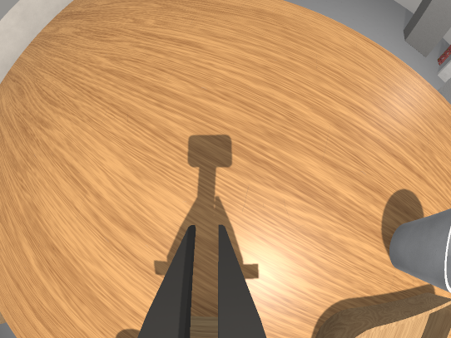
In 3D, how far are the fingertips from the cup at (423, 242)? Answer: About 7.2 inches
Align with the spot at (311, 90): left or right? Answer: Right
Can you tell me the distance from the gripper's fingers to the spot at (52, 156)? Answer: About 10.2 inches
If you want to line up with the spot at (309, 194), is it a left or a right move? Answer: Right
